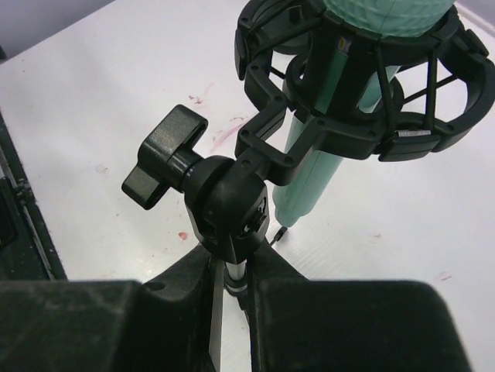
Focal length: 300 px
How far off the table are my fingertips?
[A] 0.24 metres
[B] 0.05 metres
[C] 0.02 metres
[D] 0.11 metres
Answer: A
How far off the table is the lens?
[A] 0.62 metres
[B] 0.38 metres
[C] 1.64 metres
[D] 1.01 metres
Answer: B
